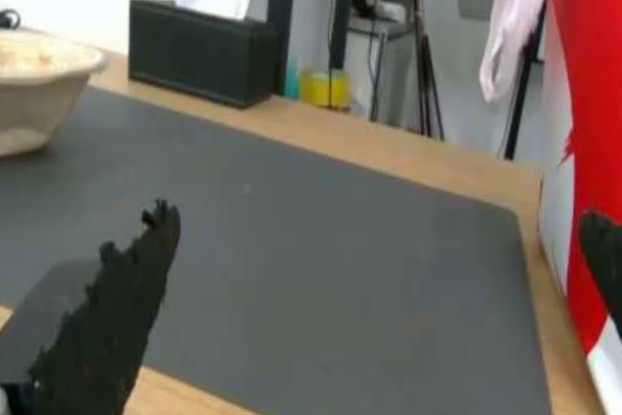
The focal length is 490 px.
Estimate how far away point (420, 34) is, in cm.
263.0
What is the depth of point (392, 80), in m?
2.565
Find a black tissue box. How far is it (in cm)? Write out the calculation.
Position in the image: (211, 56)
Edge pixels: (129, 37), (276, 70)
Size in the image = sqrt((276 - 129)**2 + (70 - 37)**2) = 151 px
Actual size ~ 24.2 cm
Depth = focal length * actual size / size in the image = 490 * 24.2 / 151 = 78.5 cm
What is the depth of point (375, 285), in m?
0.393
